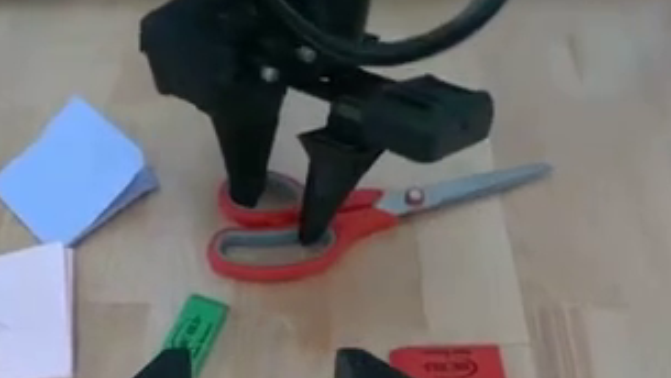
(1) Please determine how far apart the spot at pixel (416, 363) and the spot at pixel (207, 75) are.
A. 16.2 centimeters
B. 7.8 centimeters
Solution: A. 16.2 centimeters
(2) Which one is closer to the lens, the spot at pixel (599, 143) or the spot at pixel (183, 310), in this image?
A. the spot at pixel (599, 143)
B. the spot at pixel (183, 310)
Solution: B. the spot at pixel (183, 310)
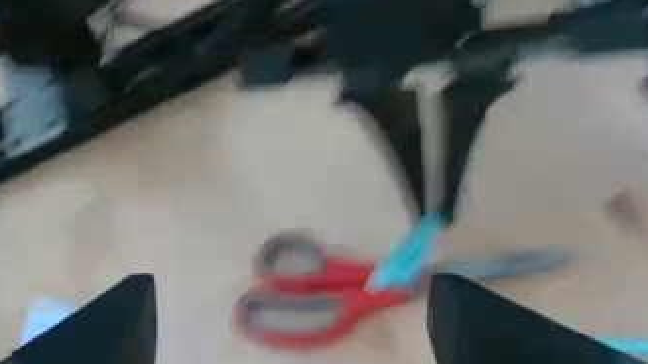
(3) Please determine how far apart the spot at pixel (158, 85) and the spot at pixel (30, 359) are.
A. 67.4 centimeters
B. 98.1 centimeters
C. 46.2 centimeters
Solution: C. 46.2 centimeters
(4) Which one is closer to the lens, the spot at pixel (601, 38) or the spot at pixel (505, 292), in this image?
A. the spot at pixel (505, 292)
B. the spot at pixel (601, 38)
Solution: B. the spot at pixel (601, 38)
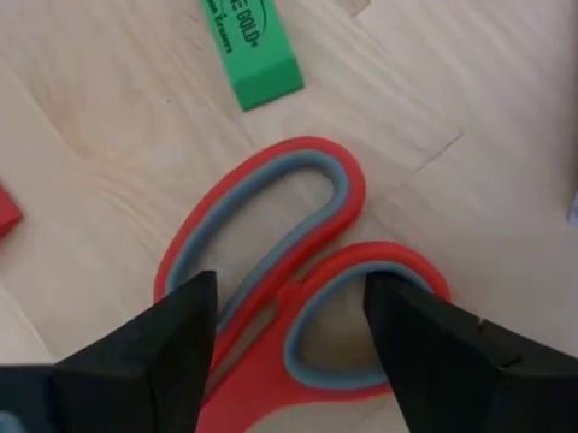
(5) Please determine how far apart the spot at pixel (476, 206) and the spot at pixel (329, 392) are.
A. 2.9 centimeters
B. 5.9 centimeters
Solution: B. 5.9 centimeters
